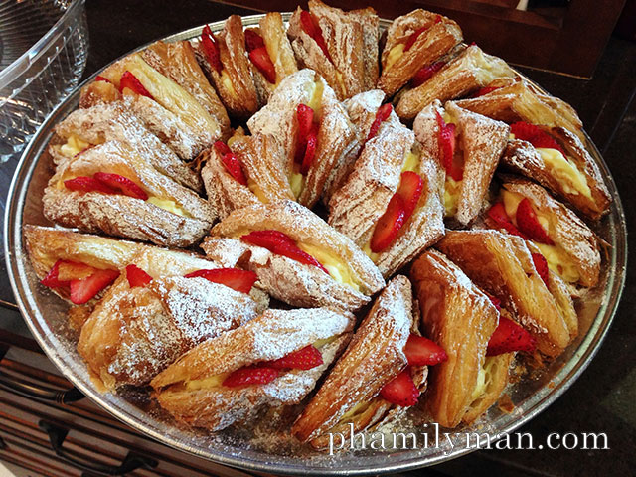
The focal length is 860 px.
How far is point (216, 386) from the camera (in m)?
0.426
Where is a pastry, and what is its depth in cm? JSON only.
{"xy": [252, 368], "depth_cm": 42.5}
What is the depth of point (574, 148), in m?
0.502
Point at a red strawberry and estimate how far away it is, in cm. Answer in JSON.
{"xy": [229, 277], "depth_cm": 45.5}
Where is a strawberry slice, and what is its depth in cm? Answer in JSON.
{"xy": [280, 246], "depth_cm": 46.0}
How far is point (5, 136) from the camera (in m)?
0.588
